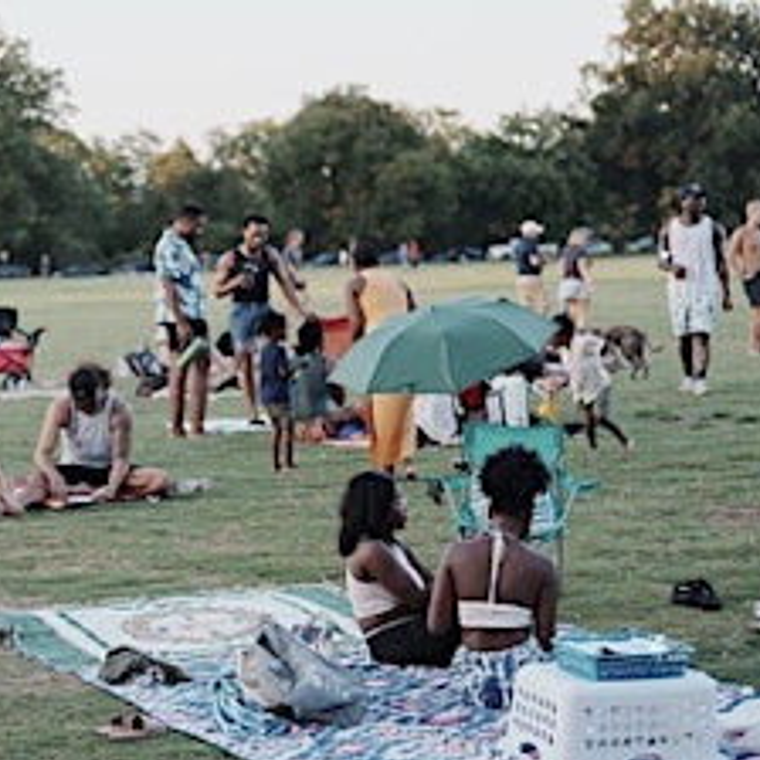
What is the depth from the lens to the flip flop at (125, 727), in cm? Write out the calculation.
Opposite edges: (94, 732), (156, 720)
True span across the line of sight ≈ 20.7 cm
Span in the image = √((156 - 94)² + (732 - 720)²) = 63 px
Focal length ≈ 2150 px
Depth = focal length · true span / span in the image = 2150 · 20.7 / 63 = 706.4 cm
